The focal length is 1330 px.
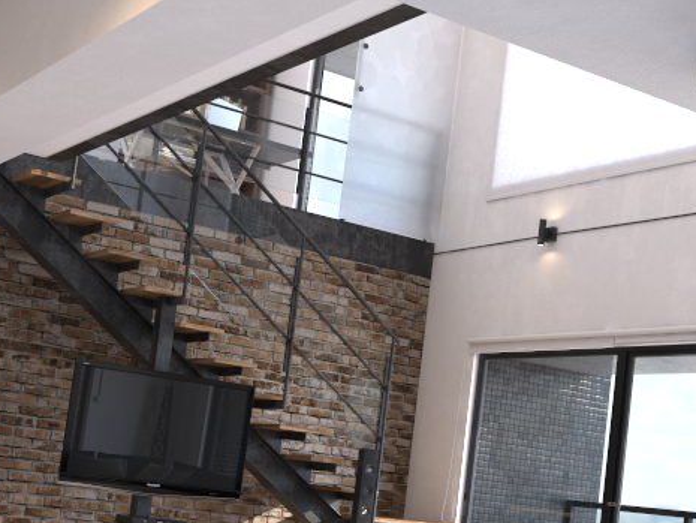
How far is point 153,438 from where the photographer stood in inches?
328

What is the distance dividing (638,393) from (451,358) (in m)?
2.05

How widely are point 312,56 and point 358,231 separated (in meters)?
4.79

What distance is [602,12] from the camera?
3.06m

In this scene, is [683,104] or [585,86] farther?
[585,86]

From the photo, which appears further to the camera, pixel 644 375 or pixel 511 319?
pixel 511 319

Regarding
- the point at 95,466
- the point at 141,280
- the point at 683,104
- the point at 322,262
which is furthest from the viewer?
the point at 322,262

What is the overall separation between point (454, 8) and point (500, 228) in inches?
272

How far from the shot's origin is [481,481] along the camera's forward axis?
9.70 meters

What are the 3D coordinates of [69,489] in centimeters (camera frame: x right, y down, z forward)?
(-187, 153, 900)

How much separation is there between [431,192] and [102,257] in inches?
122

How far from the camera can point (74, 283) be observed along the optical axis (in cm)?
867

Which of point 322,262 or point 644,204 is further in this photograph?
point 322,262

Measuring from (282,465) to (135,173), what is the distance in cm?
232

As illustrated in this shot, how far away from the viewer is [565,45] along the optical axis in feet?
10.8

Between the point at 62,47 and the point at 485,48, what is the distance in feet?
21.1

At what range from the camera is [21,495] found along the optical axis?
348 inches

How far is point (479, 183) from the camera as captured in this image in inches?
408

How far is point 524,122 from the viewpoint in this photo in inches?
393

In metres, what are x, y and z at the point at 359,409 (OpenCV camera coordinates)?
(0.08, 1.02, 9.10)

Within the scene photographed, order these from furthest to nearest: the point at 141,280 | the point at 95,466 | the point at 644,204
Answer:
the point at 141,280 → the point at 644,204 → the point at 95,466

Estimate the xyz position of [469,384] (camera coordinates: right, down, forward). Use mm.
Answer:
(913, 922, 9955)

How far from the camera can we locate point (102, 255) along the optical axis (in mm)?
8498
